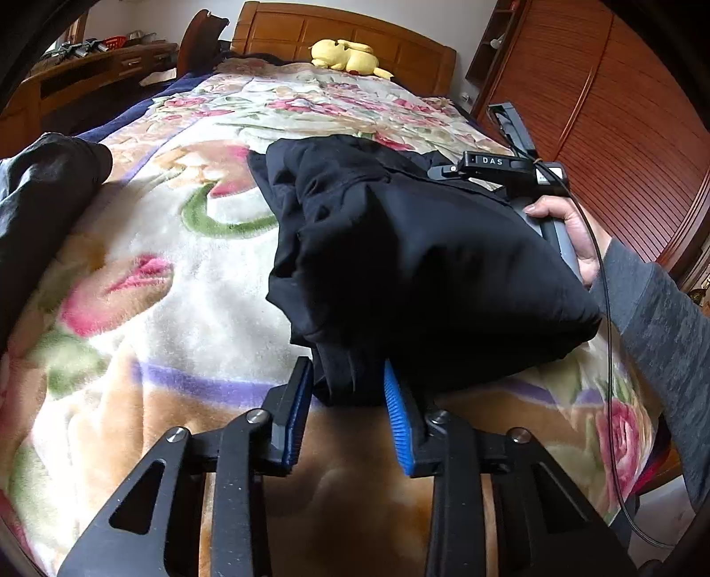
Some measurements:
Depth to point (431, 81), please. 135.3 centimeters, roughly.
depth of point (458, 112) Its depth is about 123.7 centimeters.
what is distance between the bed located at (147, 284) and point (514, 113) Estimated: 40.7 centimeters.
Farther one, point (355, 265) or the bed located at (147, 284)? The bed located at (147, 284), by depth.
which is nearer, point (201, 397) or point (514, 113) It looks like point (201, 397) is nearer.
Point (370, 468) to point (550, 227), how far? Roughly 29.1 centimeters.
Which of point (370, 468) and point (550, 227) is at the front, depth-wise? That's point (370, 468).
